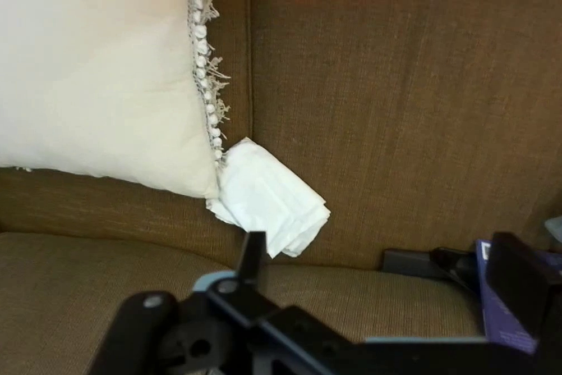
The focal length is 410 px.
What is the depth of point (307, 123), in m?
0.651
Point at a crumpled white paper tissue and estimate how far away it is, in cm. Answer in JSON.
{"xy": [275, 202], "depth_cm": 68.9}
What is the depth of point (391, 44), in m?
0.579
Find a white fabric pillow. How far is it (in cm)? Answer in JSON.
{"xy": [77, 95], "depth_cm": 56.8}
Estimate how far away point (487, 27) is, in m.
0.547
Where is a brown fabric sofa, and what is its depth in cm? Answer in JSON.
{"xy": [412, 128], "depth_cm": 62.0}
